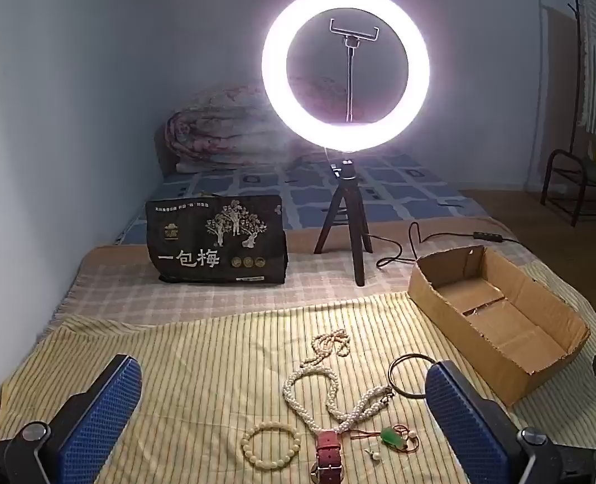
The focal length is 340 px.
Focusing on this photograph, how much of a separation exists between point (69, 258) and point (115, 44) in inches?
24.95

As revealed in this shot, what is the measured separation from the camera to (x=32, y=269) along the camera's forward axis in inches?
17.34

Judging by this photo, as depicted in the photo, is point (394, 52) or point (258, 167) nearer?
point (394, 52)

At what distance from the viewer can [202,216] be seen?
54.1cm

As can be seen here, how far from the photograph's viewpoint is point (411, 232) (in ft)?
2.36

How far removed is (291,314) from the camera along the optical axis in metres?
0.49

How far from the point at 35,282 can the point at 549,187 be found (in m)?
2.69

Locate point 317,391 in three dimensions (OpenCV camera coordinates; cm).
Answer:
(2.4, 17.1, 37.0)

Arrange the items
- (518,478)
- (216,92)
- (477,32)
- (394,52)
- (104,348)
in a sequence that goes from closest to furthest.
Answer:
1. (518,478)
2. (104,348)
3. (394,52)
4. (216,92)
5. (477,32)

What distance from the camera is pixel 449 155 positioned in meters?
1.86

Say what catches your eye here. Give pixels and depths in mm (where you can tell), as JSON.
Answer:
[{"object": "checked blanket", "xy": [223, 296], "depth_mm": 535}, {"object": "red-strapped watch", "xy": [327, 466], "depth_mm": 240}, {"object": "thin dark bangle", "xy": [413, 377]}, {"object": "long pearl necklace", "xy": [323, 382]}, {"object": "black printed bag", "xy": [217, 240], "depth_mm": 546}, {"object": "cream bead bracelet", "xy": [270, 445]}]

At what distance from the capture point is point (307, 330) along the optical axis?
462 mm

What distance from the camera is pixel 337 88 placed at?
119.1 cm

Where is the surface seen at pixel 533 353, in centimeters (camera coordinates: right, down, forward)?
(32.8, 14.6, 37.6)

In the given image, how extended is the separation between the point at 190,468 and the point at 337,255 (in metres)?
0.46

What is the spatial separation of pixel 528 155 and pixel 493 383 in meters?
2.14

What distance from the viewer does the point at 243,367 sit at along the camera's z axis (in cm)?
40.5

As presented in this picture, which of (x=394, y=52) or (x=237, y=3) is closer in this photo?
(x=394, y=52)
